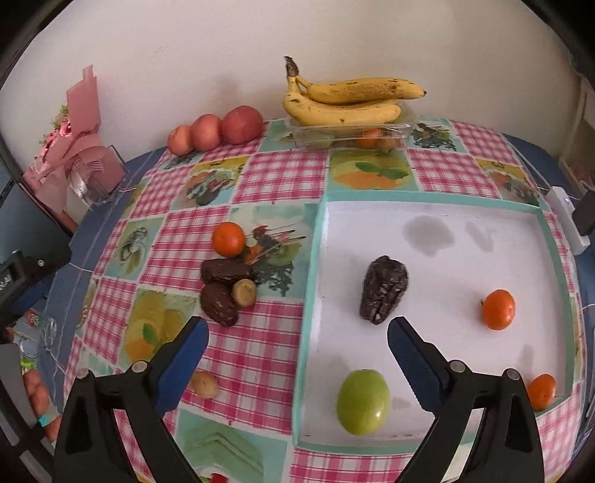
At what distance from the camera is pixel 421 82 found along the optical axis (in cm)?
29.0

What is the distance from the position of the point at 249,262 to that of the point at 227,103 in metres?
0.387

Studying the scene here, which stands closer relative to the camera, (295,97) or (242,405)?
(242,405)

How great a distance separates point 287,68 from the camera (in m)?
0.259

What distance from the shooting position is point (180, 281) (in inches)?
10.11

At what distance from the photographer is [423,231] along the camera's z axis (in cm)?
21.5

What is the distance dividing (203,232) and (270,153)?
17.4 centimetres

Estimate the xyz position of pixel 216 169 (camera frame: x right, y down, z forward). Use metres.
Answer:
(-0.137, -0.148, 0.356)

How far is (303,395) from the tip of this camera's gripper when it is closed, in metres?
0.077

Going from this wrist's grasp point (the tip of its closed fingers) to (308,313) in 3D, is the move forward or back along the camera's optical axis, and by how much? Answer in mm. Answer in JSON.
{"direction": "forward", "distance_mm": 47}

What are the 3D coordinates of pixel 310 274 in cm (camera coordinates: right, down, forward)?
(1.2, 1.6, 18.9)

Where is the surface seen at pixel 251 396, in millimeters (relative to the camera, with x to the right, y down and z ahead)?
(-40, 128, 175)

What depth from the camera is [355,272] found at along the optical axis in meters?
0.211

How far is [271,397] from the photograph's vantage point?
6.79 inches

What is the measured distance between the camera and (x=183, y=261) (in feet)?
0.894

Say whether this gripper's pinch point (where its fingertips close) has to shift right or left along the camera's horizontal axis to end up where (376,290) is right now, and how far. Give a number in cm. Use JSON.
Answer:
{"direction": "right", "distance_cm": 6.2}

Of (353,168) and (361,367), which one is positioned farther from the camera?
(353,168)

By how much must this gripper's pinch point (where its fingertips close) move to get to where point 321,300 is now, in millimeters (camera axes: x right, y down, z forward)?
(21, 5, 75)

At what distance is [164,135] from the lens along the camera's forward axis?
1.580 ft

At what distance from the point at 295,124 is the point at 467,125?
35.6 centimetres

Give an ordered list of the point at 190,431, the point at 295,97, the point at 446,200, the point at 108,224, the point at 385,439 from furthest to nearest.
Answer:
1. the point at 108,224
2. the point at 295,97
3. the point at 446,200
4. the point at 190,431
5. the point at 385,439

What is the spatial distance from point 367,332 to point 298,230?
0.441 ft

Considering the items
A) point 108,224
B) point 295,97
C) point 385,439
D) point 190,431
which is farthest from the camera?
point 108,224

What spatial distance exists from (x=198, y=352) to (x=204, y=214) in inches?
9.87

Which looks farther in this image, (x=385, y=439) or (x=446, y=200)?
(x=446, y=200)

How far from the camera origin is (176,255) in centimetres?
28.0

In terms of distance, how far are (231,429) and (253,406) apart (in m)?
0.036
